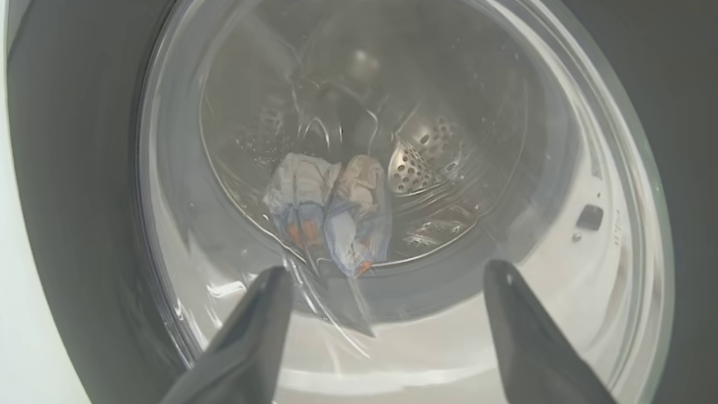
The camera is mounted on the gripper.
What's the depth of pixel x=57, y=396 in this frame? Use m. Relative to the camera, pixel x=57, y=396 sits at a depth of 0.47 metres.
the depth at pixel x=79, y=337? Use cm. Seen from the camera, pixel x=79, y=337 lies at a depth of 37 centimetres.
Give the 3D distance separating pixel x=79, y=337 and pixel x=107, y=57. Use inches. distance from pixel x=79, y=337 to pixel x=107, y=57 is roughly 8 inches
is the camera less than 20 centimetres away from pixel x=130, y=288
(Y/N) N
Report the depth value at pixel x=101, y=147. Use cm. The camera is separated from pixel x=101, y=147 by 32 centimetres.
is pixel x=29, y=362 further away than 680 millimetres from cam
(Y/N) N
